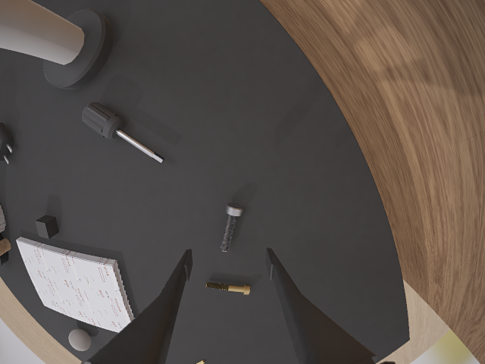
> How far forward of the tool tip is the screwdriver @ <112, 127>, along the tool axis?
0.039 m
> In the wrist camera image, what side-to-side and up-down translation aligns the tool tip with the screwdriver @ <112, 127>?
0.100 m to the left, 0.094 m up
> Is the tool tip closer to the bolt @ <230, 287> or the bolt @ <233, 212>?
The bolt @ <233, 212>
